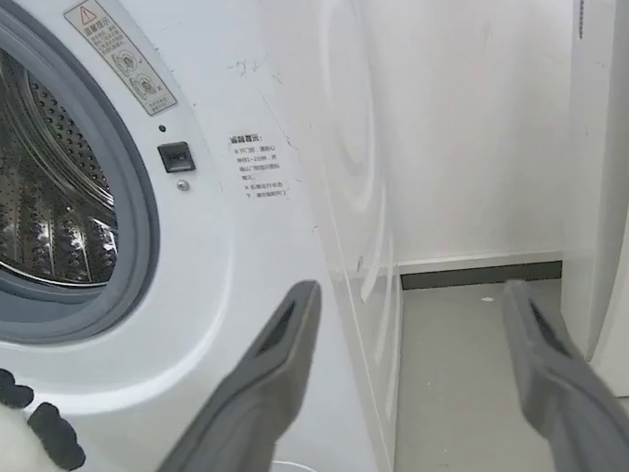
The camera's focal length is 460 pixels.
Camera-to-spot at pixel <60, 18> range in centimeters? Number only.
34.5
For my depth test, please say which of the spot at pixel <390, 222> and the spot at pixel <192, 340> is the farther object.
spot at pixel <390, 222>
Give me the range from the camera to the spot at pixel <351, 214>. (Unit: centimeters) Number only.
48.7
Could you estimate how far the spot at pixel <420, 20> is from the camera in centimeters? Number only.
73.5
Which is farther away in this picture, the spot at pixel <247, 451> or the spot at pixel <346, 91>?
spot at pixel <346, 91>
The spot at pixel <192, 340> is how far from the spot at pixel <60, 18> in centimeters? Number only.
27.5
Based on this photo, what's the distance between the spot at pixel <420, 20> and the spot at pixel <346, 91> in centimeters? Number only.
29.7
